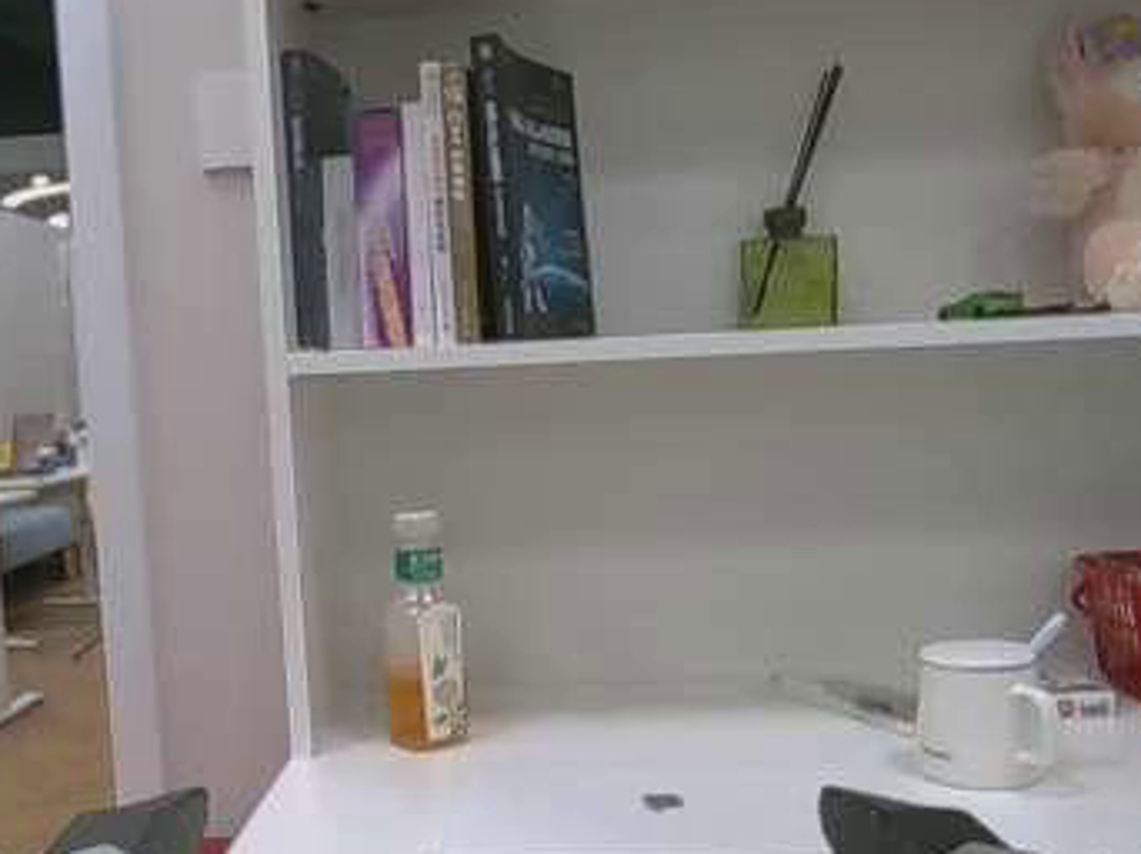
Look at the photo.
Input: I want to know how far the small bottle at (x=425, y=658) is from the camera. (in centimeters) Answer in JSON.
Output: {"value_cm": 112.3}
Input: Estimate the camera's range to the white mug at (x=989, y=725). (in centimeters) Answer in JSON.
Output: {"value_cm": 95.9}
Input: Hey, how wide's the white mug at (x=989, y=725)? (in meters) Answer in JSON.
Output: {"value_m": 0.099}
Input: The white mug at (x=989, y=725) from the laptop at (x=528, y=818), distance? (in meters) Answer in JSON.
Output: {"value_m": 0.346}
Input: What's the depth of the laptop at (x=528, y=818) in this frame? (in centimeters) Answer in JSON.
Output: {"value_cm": 92.8}
